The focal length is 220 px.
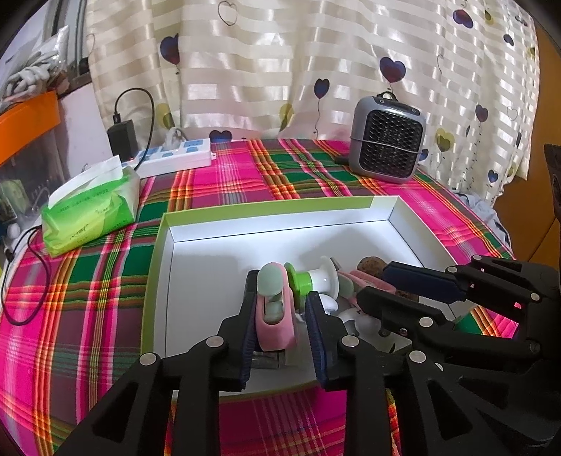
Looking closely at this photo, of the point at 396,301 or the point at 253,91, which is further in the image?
the point at 253,91

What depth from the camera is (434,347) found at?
0.068m

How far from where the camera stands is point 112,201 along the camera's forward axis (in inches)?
7.46

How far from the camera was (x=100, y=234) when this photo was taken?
18.4cm

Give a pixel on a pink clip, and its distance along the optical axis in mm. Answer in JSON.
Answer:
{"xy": [275, 322], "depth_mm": 100}

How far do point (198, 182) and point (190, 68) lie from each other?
21.5 cm

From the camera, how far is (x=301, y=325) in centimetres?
13.3

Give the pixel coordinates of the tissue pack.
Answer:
(88, 212)

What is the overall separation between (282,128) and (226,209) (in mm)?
318

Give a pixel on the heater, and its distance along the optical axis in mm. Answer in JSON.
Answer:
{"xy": [387, 147], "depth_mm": 295}

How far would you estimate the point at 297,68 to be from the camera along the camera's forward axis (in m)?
0.342

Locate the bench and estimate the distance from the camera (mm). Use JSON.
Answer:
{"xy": [99, 304], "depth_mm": 136}

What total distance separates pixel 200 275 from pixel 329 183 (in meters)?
0.212

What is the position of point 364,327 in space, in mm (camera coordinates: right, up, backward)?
(52, -61, -122)

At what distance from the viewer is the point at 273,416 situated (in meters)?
0.095

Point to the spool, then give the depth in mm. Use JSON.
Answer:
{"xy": [306, 279], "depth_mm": 144}

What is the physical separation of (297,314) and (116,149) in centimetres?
36.2

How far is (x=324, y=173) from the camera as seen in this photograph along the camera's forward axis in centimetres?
33.4

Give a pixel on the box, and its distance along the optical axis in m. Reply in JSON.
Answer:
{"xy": [266, 209], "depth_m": 0.196}

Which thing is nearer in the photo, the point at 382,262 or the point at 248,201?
the point at 382,262

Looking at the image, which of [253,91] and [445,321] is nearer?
[445,321]

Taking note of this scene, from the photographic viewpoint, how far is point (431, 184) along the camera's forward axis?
36.7 cm

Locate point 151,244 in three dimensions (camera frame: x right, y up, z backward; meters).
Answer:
(-0.127, -0.015, -0.194)
